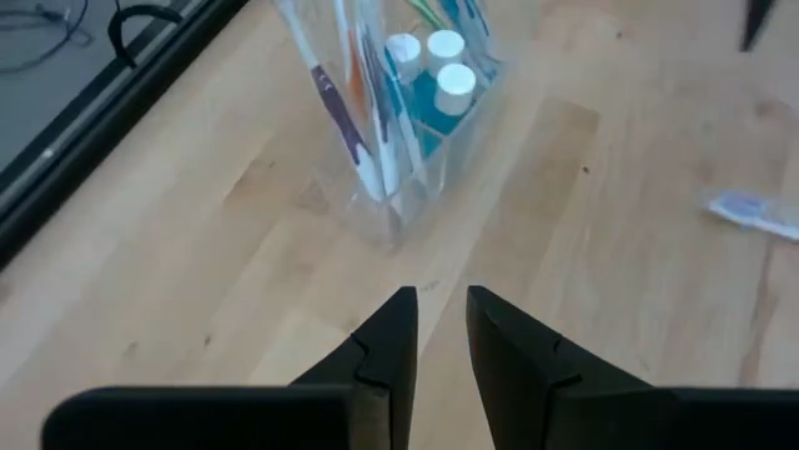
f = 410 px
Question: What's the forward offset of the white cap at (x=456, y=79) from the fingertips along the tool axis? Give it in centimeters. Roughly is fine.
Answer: Roughly 15 cm.

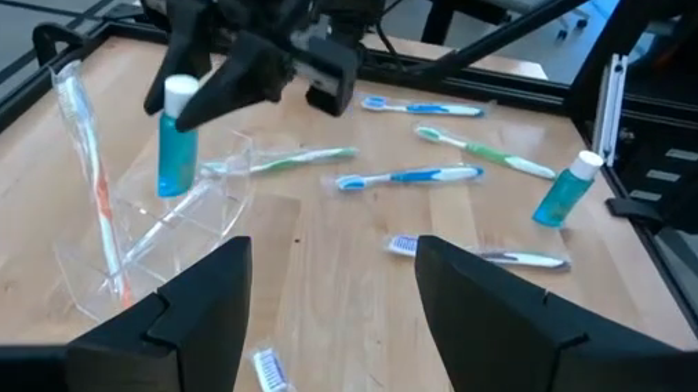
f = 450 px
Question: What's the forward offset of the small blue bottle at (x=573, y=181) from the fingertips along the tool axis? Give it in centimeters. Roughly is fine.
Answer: Roughly 32 cm.

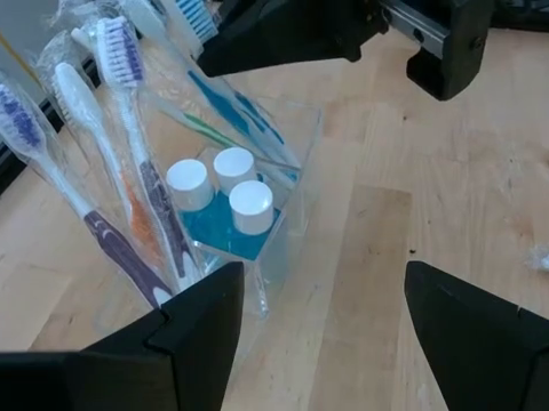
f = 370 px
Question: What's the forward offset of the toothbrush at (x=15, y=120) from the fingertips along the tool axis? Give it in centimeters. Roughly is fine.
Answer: Roughly 5 cm.

